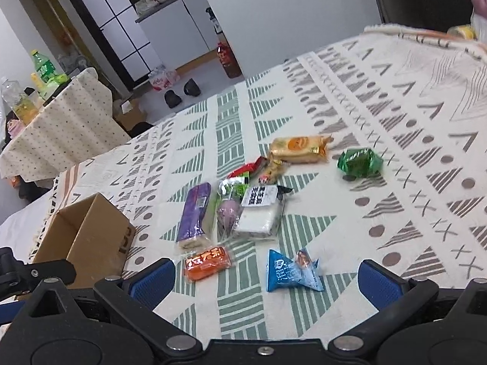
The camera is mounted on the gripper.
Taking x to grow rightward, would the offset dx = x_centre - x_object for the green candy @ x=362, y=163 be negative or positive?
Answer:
negative
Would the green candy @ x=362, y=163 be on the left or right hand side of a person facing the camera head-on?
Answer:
left
